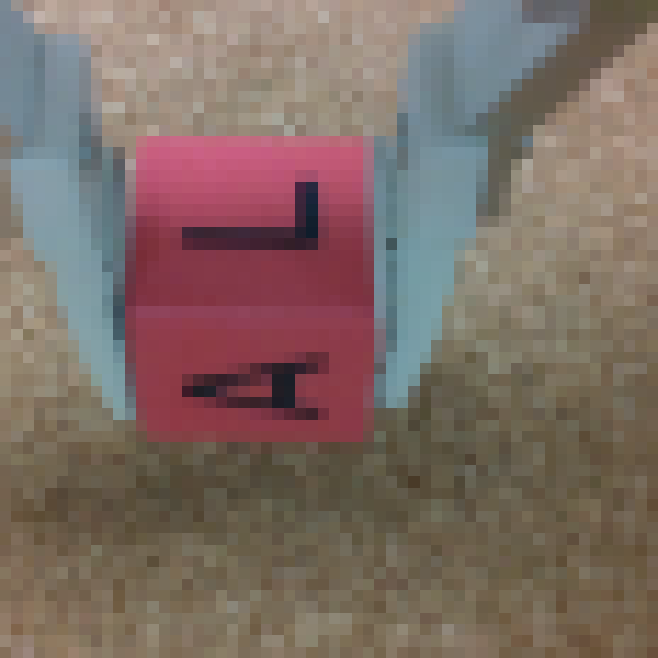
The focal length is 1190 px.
Prompt: From the camera, how far is pixel (28, 482)?
Response: 21.3cm

Prompt: What's the distance to pixel (436, 17) from the camera position?
Response: 29.7cm

Prompt: How far is it from pixel (28, 482) over to pixel (221, 62)?
Response: 12.3cm

